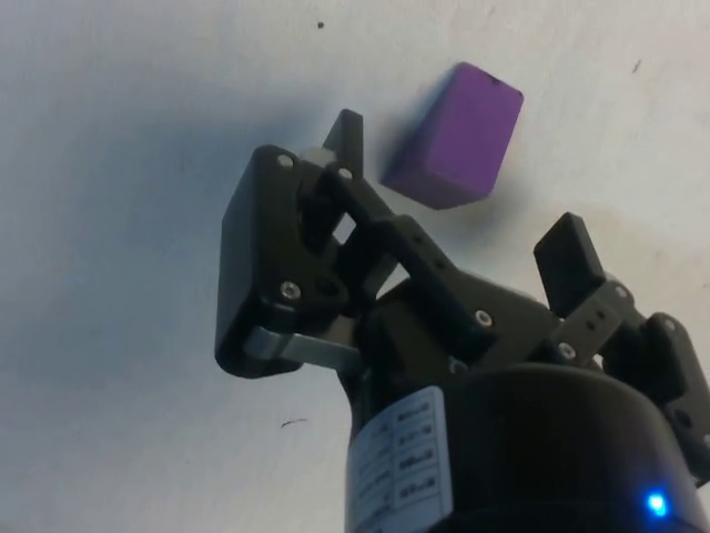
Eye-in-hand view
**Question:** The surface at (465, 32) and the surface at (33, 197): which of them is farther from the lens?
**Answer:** Looks like the surface at (33, 197).

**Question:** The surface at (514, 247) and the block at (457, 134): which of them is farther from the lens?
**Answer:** Looks like the surface at (514, 247).

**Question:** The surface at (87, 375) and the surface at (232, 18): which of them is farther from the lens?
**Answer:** Looks like the surface at (87, 375).

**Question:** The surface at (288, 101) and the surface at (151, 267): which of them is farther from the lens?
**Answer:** Looks like the surface at (151, 267).

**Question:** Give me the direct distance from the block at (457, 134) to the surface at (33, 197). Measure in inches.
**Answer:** The distance is about 7 inches.

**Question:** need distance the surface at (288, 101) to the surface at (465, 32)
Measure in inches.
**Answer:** That's roughly 3 inches.

